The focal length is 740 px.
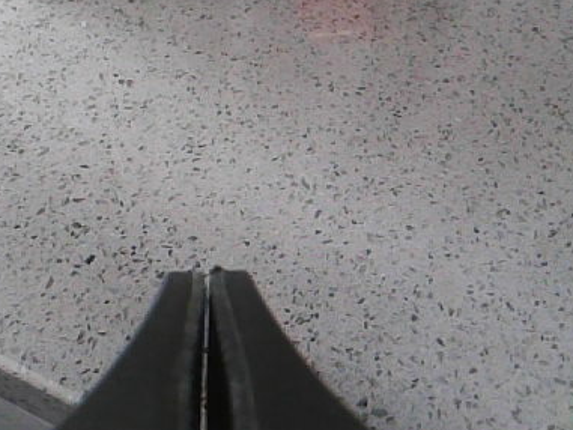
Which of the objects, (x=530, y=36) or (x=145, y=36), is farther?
(x=530, y=36)

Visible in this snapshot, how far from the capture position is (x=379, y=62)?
1.008 ft

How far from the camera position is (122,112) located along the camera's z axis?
273 mm

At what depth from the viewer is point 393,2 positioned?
0.33m

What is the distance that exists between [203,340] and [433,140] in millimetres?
207

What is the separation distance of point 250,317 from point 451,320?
0.514 feet

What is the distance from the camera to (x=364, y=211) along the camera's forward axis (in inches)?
10.32

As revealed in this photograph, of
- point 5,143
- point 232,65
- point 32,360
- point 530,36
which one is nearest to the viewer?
point 32,360

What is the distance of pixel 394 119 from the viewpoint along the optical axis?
0.29 meters

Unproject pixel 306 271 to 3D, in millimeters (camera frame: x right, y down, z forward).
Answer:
(6, 18, 245)

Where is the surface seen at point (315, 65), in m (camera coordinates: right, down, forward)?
(0.012, -0.061, 0.302)

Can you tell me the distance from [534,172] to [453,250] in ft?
0.17

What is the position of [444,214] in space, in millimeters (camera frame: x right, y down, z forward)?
(54, -1, 266)

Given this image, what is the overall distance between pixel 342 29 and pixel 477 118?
0.07 metres

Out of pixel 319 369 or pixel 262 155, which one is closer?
pixel 319 369

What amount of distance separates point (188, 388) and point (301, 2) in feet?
0.87

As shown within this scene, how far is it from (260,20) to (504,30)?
0.10 meters

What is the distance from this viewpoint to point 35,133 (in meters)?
0.26

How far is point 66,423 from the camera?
7.2cm

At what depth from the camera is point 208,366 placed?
0.10 m

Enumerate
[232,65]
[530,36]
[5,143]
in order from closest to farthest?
1. [5,143]
2. [232,65]
3. [530,36]

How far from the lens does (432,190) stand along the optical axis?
272 mm

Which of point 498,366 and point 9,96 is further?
point 9,96
